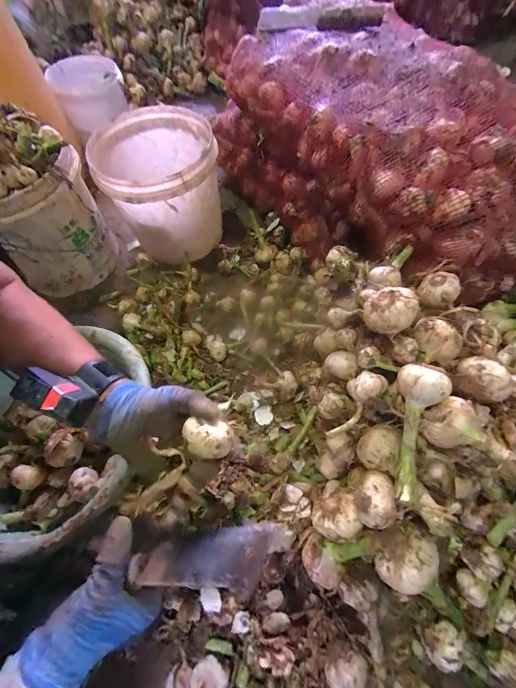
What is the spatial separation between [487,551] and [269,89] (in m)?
0.783

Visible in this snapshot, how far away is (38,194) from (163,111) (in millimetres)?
327

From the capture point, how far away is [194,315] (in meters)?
0.627

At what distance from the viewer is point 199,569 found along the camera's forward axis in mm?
238

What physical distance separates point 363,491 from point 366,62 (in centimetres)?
63.6

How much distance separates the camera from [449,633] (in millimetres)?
313

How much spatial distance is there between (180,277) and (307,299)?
12.01 inches

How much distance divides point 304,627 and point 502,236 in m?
0.605

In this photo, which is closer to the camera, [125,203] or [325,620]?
[325,620]

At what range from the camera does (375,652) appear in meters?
0.346

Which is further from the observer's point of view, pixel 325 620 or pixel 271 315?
pixel 271 315

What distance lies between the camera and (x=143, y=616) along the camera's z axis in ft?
0.832

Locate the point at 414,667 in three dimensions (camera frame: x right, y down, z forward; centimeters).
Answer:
(19.0, 39.4, 35.5)

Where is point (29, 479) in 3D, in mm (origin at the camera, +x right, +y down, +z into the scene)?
(-357, 212, 454)

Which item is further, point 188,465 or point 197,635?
point 197,635

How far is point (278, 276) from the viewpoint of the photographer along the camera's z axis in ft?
2.177

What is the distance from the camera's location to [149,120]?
63.9 centimetres

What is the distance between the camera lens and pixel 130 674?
399mm

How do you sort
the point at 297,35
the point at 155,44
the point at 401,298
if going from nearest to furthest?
the point at 401,298 < the point at 297,35 < the point at 155,44

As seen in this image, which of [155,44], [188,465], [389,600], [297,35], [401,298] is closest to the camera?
[188,465]

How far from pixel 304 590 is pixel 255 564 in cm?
26.3

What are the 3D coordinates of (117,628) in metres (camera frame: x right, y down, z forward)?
(-0.117, 0.236, 0.242)

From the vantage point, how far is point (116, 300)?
2.244 ft
